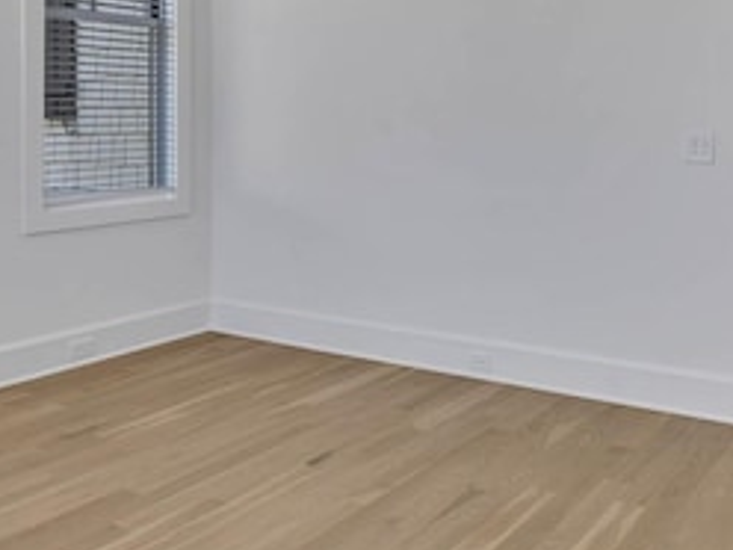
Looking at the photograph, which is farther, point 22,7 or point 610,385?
point 22,7

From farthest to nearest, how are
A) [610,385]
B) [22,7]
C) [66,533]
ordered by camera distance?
1. [22,7]
2. [610,385]
3. [66,533]

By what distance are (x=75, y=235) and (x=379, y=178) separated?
146 cm

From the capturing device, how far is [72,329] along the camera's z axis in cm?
460

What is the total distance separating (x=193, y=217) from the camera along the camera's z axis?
505 cm

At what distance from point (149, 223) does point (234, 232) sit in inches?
16.9

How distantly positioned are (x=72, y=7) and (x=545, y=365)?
2843 mm

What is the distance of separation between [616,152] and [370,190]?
1358mm

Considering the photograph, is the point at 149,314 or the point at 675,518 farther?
the point at 149,314

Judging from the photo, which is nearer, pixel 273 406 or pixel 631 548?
pixel 631 548

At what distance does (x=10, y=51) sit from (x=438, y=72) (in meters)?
1.88

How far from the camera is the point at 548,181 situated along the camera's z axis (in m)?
3.62

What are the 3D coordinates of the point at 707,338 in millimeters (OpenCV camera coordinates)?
(1336, 264, 3221)

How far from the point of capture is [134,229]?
480 centimetres

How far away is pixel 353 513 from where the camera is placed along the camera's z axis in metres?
2.82

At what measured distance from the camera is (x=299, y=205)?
183 inches

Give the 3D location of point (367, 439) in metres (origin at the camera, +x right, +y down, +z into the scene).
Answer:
(0.04, 0.59, 3.40)

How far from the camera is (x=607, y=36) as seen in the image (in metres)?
3.33

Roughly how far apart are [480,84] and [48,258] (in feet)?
7.11

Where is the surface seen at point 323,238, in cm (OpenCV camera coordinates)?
(-18, -20, 457)

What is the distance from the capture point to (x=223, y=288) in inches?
202

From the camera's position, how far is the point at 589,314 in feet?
11.7

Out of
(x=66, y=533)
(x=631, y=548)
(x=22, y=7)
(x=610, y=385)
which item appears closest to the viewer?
(x=631, y=548)
